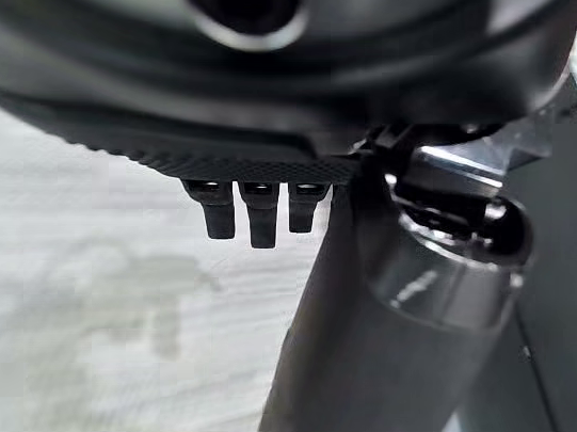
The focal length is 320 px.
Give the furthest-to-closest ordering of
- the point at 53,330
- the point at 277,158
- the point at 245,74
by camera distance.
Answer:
the point at 53,330, the point at 277,158, the point at 245,74

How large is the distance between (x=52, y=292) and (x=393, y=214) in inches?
24.38

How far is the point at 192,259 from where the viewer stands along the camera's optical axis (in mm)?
614

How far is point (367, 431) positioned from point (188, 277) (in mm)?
564

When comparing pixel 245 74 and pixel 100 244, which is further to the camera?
pixel 100 244

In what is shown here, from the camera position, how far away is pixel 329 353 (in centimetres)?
8.0

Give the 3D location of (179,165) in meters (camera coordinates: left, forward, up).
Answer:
(0.026, 0.081, 0.012)

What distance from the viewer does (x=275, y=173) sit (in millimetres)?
90

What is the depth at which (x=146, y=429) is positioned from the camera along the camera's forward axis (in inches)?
20.96

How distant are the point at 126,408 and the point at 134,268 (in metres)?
0.221

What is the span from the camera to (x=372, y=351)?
0.071 m

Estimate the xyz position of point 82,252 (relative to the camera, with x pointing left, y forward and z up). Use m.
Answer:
(0.338, 0.559, -0.060)

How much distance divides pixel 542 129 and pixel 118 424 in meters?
0.654

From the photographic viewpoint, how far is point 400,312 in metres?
0.065

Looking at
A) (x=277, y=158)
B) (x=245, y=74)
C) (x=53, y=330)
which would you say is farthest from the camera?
(x=53, y=330)

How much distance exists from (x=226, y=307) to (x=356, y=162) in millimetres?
584

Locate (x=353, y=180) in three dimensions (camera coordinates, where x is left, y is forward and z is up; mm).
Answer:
(-16, 80, 9)

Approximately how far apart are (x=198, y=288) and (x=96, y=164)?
282 mm

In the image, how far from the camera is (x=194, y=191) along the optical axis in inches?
4.86

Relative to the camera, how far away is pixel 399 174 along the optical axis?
0.230 feet

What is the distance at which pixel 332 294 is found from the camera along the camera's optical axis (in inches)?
3.10

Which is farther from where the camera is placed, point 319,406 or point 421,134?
point 319,406
